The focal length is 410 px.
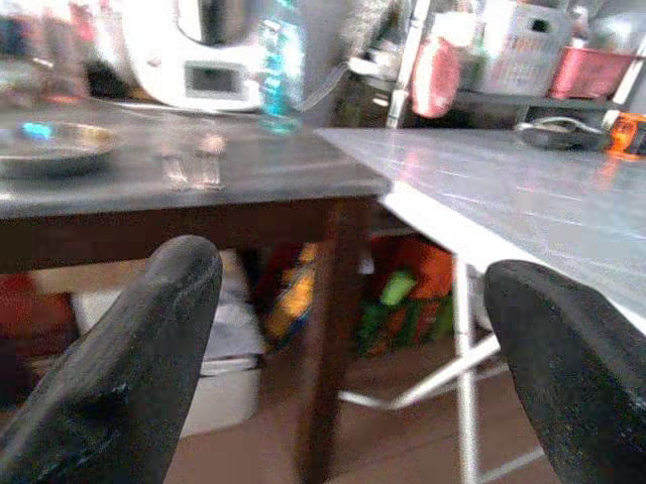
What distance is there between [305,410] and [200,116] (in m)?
0.611

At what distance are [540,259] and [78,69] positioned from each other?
0.903m

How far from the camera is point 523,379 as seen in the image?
0.084m

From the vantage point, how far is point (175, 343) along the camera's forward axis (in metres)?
0.072

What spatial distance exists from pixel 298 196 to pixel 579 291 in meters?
0.444

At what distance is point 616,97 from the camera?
3.881 feet

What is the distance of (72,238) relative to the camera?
1.460 feet

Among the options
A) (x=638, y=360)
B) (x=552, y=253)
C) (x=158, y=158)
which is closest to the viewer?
(x=638, y=360)

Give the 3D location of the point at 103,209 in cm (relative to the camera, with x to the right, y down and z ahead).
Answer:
(-23.2, -3.4, 43.1)

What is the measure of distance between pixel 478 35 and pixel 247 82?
558 mm

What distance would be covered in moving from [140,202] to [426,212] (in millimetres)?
337

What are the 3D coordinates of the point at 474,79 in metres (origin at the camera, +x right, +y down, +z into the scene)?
(0.361, -0.387, 0.968)

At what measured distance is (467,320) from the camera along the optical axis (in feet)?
2.475

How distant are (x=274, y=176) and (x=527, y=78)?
31.25 inches

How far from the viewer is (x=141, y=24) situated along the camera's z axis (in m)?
0.790

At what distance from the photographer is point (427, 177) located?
1.937 ft

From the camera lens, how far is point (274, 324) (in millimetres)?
1125

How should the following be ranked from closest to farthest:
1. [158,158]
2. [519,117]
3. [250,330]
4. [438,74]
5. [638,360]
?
[638,360] < [158,158] < [438,74] < [250,330] < [519,117]

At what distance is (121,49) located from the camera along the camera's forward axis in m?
0.899

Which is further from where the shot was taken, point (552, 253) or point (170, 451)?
point (552, 253)

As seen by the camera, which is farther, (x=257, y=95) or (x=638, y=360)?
(x=257, y=95)

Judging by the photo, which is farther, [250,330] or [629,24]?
[629,24]

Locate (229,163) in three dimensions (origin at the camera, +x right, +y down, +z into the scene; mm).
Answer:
(-126, -104, 548)
